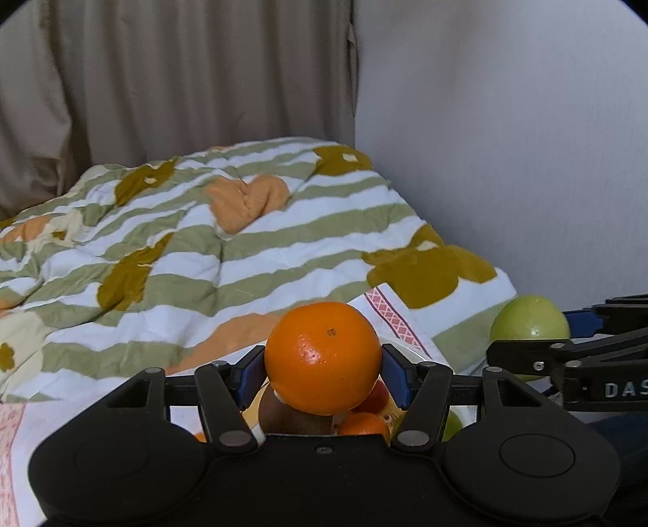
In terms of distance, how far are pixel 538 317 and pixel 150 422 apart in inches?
7.27

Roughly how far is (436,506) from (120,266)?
698 millimetres

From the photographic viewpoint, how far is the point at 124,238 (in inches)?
24.93

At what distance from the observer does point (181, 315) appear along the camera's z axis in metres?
0.467

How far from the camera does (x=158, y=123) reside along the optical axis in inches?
36.74

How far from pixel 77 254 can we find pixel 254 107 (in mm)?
873

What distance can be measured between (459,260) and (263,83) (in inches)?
40.23

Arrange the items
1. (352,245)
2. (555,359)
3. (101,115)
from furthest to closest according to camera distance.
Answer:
(101,115)
(352,245)
(555,359)

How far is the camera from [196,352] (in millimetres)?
446

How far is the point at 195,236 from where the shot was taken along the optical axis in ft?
1.935

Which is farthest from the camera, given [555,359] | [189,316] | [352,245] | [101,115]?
[101,115]

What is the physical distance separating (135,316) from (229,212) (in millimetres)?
327

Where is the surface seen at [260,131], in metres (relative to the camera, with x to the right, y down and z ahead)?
(-0.270, -0.640, 1.149)

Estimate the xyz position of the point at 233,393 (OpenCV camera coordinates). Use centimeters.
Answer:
(-3.3, 4.0, 10.2)

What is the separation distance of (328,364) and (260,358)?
32mm

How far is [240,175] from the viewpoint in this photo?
2.810 ft

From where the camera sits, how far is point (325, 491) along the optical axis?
0.153 feet

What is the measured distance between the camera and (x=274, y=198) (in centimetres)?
73.6

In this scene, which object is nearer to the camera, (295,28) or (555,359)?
(555,359)

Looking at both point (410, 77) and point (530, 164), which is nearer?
point (530, 164)

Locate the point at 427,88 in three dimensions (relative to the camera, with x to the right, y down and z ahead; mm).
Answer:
(297, -556, 696)

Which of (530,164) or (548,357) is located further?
(530,164)

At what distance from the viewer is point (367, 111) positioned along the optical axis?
3.312ft
